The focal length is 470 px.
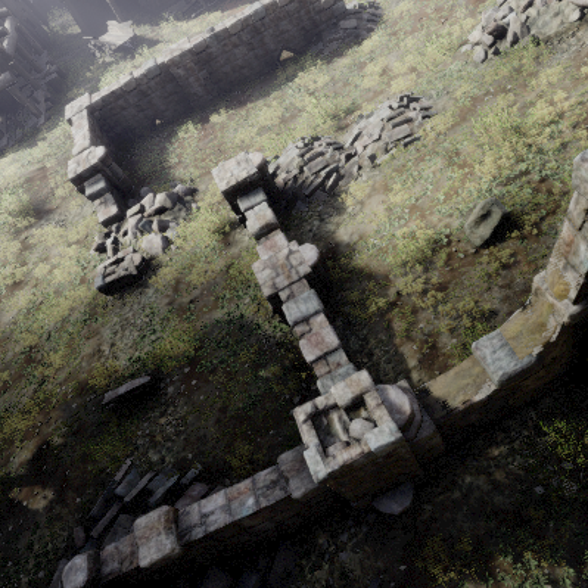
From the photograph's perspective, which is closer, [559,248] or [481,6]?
[559,248]

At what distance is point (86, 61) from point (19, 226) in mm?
18005

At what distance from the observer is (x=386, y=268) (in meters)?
12.1

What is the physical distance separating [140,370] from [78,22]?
31.7 meters

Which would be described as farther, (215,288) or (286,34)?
(286,34)

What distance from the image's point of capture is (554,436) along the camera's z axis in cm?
728

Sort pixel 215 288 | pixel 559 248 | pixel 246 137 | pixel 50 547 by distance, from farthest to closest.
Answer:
pixel 246 137 > pixel 215 288 > pixel 50 547 > pixel 559 248

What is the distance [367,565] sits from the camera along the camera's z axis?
7916 millimetres

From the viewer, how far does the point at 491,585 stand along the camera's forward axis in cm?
681

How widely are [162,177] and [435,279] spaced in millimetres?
13208

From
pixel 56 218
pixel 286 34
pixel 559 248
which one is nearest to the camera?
pixel 559 248

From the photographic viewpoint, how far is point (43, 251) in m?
19.5

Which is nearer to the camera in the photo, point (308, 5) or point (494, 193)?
point (494, 193)

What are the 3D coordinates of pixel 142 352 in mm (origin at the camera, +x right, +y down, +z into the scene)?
(-4268, 1724, 13709)

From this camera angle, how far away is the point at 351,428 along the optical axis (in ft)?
22.3

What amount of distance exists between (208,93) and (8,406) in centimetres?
1533

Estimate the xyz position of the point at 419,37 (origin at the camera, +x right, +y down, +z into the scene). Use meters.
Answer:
(5.05, -10.14, 19.08)

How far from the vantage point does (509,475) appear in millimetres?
7740

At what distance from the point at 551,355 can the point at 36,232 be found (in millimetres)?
19853

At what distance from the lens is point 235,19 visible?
2118cm

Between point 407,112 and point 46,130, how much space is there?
65.2 feet

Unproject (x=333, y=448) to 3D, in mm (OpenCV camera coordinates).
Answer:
(588, 2243, 6644)

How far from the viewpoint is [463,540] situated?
7.34 meters
